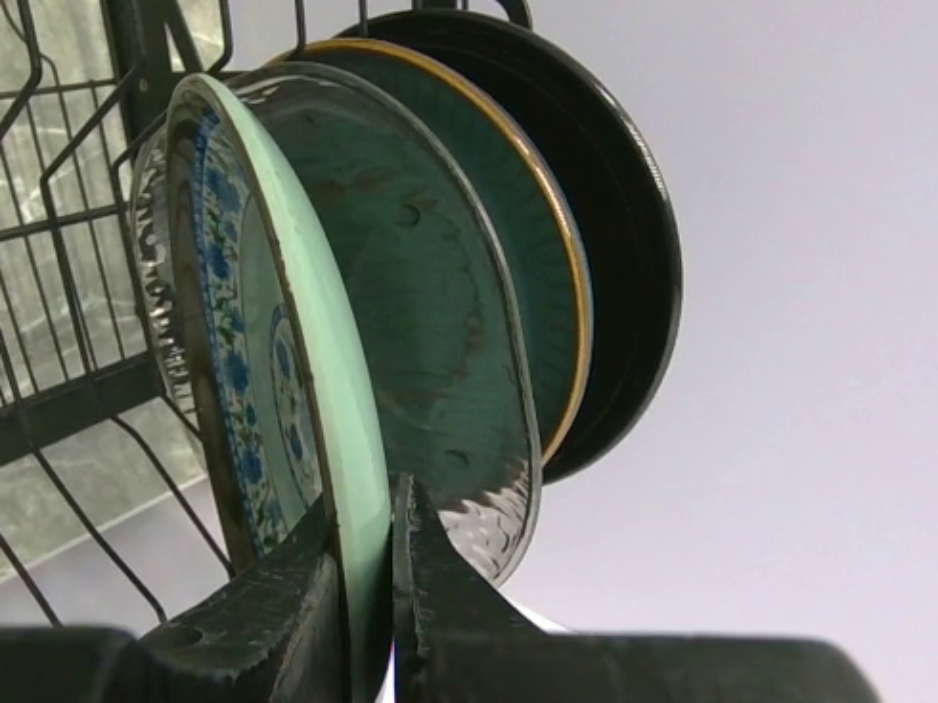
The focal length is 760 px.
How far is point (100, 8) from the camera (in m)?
0.372
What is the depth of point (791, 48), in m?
0.274
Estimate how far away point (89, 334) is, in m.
0.417
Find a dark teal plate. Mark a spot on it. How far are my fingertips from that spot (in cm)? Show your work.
Where the fingertips would meet: at (374, 498), depth: about 14.9 cm
Dark teal plate: at (410, 234), depth: about 17.5 cm
Forward = object depth - fingertip depth = 17.5 - 14.9 = 2.6 cm
Right of the fingertips: about 0.7 cm
Down from the fingertips: about -5.8 cm
Total distance = sqrt(forward^2 + right^2 + down^2) = sqrt(2.6^2 + 0.7^2 + (-5.8)^2) = 6.4 cm
